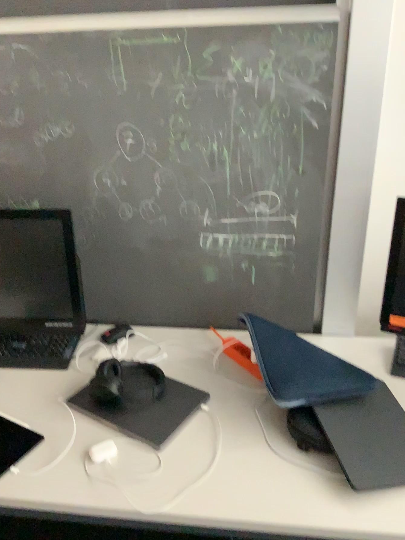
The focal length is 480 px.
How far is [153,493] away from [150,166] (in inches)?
34.2

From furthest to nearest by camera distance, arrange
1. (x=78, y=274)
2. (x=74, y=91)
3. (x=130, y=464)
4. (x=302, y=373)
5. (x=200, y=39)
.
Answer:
1. (x=78, y=274)
2. (x=74, y=91)
3. (x=200, y=39)
4. (x=302, y=373)
5. (x=130, y=464)

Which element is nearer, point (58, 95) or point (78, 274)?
point (58, 95)

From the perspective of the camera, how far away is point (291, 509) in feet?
3.21

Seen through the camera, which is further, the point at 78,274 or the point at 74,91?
the point at 78,274

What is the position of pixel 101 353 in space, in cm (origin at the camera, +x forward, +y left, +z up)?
(145, 30, -25)

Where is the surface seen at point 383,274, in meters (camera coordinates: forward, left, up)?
(1.68, -0.63, -0.01)

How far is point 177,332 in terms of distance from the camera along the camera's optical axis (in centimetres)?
158

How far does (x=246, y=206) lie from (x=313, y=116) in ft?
1.03

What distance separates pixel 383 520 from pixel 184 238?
895 mm

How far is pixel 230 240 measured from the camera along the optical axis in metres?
1.48

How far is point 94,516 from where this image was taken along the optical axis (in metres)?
1.02

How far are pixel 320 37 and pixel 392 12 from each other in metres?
0.33

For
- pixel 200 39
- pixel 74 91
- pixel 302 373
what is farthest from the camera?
pixel 74 91

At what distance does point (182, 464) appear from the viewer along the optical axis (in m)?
1.07

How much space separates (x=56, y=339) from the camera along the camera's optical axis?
148 cm

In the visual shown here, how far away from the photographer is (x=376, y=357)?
4.60 feet

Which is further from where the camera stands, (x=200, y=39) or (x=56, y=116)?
(x=56, y=116)

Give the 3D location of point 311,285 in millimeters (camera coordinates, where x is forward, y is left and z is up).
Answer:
(1516, -340, -49)

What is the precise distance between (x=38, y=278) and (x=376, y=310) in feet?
3.79

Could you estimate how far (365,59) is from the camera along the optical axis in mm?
1290

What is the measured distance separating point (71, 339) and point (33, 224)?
1.23ft

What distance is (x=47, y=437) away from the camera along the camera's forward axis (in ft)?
3.76
